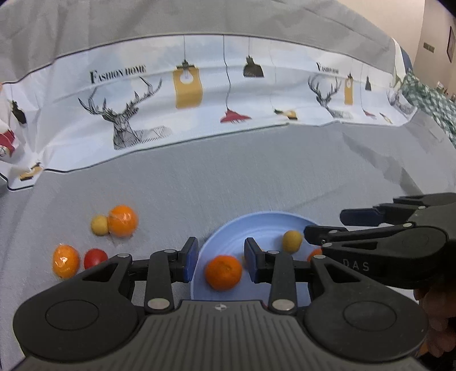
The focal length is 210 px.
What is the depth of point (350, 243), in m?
0.119
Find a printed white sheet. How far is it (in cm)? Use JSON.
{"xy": [199, 91], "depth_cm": 44.7}
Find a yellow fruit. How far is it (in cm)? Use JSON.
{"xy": [99, 225], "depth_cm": 23.1}
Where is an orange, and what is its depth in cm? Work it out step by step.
Pixel: (224, 272)
Edge pixels: (209, 286), (237, 258)
Apparent size = √((237 - 209)² + (286 - 258)²) = 40 px
Real size ≈ 4.1 cm
Distance = focal length × real size / apparent size = 210 × 4.1 / 40 = 21.5 cm
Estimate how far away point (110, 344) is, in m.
0.039
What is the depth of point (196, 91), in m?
0.444
